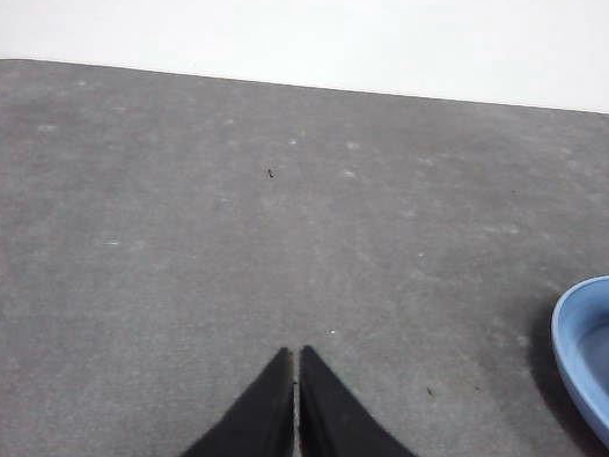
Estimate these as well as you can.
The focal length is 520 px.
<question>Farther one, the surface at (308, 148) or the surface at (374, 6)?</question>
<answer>the surface at (374, 6)</answer>
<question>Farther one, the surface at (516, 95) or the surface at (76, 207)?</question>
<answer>the surface at (516, 95)</answer>
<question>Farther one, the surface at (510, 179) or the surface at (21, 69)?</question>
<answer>the surface at (21, 69)</answer>
